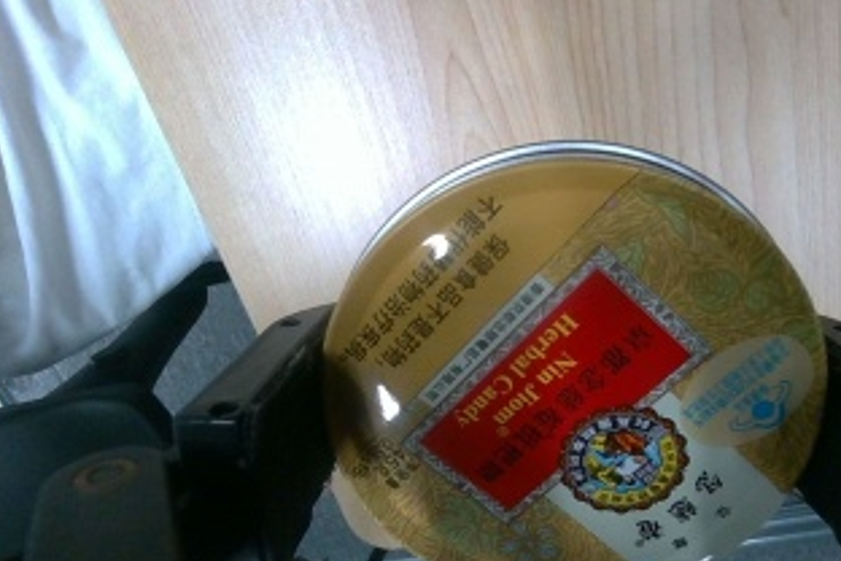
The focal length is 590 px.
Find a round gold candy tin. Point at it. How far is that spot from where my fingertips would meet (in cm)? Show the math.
Where the fingertips would meet: at (544, 349), depth ≈ 11.2 cm
Round gold candy tin: at (575, 343), depth ≈ 7.7 cm
Ahead = object depth - fingertip depth = 7.7 - 11.2 = -3.5 cm
Right of the fingertips ≈ 0.1 cm
Down from the fingertips ≈ -0.3 cm
Straight-line distance = √(ahead² + right² + down²) = √((-3.5)² + 0.1² + (-0.3)²) = 3.5 cm
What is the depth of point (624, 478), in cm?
8.3
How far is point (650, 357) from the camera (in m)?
0.077
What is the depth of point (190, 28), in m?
0.228
